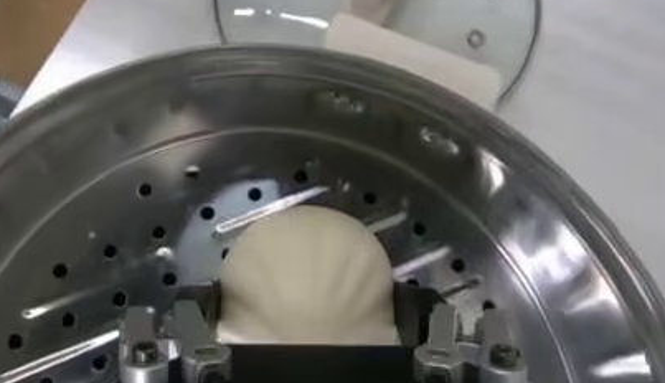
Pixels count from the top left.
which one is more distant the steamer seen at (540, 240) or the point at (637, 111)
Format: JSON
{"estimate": "point at (637, 111)"}
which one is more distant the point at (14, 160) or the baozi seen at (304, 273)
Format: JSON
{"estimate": "baozi seen at (304, 273)"}
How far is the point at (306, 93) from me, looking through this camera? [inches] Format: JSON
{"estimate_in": 9.1}
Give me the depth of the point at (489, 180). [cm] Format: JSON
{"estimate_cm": 22.9}
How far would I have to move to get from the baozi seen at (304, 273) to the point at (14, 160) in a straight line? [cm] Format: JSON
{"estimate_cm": 12.4}
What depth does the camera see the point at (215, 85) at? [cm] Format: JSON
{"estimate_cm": 21.5}
